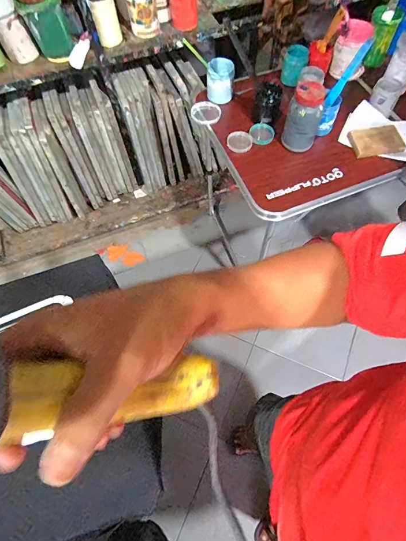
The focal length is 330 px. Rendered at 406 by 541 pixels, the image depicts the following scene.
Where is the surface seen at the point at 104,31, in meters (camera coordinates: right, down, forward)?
(-0.318, -0.787, 1.117)

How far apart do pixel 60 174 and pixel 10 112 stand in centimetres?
25.3

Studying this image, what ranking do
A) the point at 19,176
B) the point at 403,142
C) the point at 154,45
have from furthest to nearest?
the point at 19,176 → the point at 154,45 → the point at 403,142

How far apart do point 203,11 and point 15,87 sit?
0.728 meters

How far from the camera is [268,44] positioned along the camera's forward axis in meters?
1.398

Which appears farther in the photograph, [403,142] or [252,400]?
[252,400]

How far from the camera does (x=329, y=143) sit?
3.365 feet

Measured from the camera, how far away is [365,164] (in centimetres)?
100.8

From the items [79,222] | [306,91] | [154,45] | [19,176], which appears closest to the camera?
[306,91]

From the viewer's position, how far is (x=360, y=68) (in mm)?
1168

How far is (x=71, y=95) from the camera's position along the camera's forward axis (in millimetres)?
1248

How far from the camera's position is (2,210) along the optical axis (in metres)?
1.468

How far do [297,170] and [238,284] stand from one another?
0.868 m

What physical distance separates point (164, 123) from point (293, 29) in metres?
0.626

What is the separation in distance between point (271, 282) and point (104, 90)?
1.280 m

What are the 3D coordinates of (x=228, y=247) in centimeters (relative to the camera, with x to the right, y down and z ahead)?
(13.4, -11.5, 164.2)

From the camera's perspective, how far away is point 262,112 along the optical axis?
3.507 feet

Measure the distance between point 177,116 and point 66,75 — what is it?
0.416m

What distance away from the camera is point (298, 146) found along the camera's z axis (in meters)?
1.015

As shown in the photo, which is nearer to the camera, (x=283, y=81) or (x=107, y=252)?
(x=283, y=81)

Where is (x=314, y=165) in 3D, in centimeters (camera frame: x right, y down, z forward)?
(34.5, -31.9, 99.6)

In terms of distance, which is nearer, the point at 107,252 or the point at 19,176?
the point at 19,176

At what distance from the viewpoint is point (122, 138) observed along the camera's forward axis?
1423 millimetres
